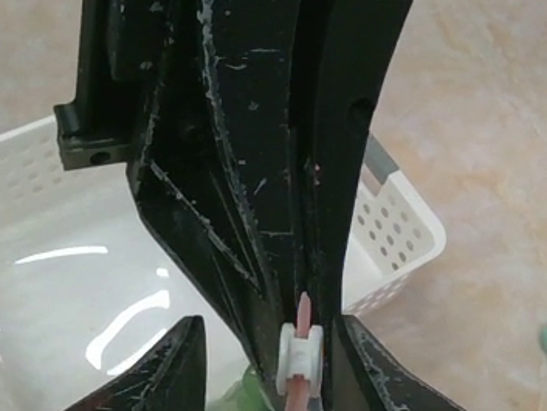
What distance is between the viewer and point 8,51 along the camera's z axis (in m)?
0.579

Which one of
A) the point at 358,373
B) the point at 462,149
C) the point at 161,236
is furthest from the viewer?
the point at 462,149

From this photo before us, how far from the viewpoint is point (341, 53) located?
0.145 m

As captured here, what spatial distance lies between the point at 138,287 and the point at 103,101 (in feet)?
1.012

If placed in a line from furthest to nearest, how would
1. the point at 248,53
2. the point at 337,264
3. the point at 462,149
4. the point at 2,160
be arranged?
the point at 462,149 → the point at 2,160 → the point at 337,264 → the point at 248,53

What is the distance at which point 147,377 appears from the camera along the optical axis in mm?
107

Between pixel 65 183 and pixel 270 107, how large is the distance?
374 millimetres

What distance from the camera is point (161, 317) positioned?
46.4cm

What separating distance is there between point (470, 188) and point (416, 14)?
7.99 inches

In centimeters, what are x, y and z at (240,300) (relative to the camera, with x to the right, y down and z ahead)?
(-0.9, 2.6, 18.1)

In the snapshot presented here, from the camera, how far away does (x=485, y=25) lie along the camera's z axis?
66.4cm

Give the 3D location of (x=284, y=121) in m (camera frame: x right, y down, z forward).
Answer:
(0.002, -0.018, 0.147)

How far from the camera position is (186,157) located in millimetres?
182

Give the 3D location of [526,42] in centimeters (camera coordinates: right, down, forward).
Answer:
(24.7, -15.9, 65.8)

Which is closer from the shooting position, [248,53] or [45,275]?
[248,53]

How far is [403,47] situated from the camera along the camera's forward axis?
0.636 m

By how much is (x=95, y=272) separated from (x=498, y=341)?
29.7cm

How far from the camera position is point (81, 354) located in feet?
1.462

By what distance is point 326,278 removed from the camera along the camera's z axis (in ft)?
0.532

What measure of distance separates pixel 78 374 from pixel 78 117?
294 millimetres

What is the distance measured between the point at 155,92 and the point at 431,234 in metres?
0.305

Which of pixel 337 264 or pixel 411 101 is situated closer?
pixel 337 264
